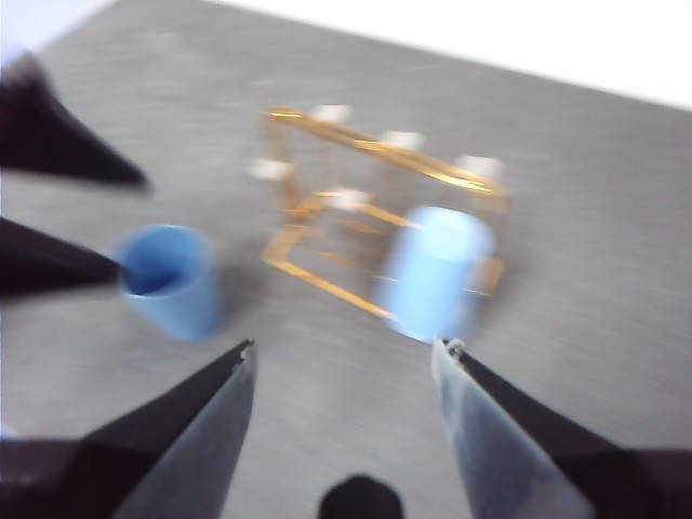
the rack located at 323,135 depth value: 17.7 in
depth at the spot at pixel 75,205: 24.5 in
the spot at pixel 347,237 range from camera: 22.8 in
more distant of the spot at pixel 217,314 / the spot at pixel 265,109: the spot at pixel 265,109
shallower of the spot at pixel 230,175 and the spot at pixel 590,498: the spot at pixel 590,498
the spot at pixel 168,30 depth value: 34.1 in
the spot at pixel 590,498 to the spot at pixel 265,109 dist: 28.6 in
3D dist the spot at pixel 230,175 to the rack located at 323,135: 9.5 in
